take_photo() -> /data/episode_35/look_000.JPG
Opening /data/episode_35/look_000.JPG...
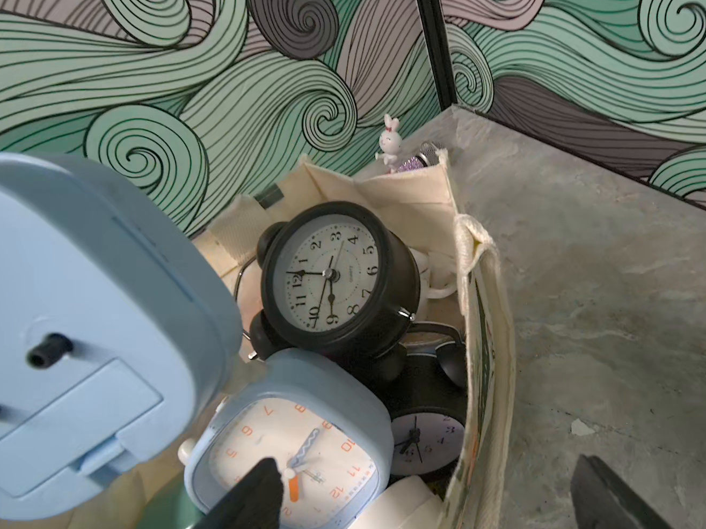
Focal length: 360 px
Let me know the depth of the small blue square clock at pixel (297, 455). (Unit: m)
0.196

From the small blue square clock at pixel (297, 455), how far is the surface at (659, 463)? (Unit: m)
0.312

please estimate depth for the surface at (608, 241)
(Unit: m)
0.421

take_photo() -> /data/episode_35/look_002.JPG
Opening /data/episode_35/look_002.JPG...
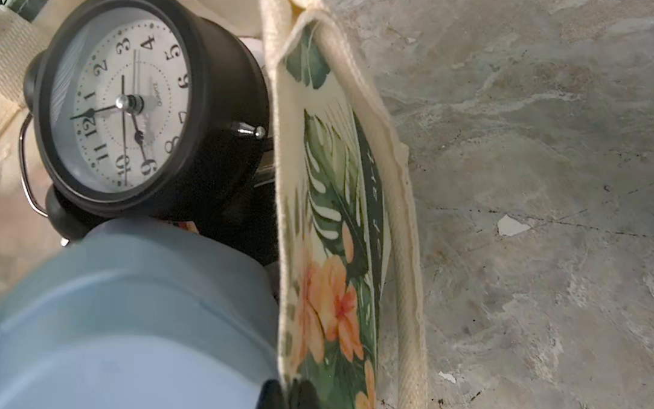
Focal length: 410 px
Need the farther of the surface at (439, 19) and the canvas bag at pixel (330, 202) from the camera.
surface at (439, 19)

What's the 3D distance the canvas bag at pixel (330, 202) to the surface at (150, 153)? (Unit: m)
0.072

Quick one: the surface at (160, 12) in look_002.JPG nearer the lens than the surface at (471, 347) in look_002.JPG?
Yes.

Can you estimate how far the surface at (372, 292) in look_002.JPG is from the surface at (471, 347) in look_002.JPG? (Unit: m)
0.185

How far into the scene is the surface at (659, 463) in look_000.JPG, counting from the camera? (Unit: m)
0.269

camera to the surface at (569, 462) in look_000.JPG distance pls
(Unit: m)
0.299

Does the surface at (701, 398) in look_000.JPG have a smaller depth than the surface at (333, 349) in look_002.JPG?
No.

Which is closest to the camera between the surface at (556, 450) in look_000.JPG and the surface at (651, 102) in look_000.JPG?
surface at (556, 450) in look_000.JPG

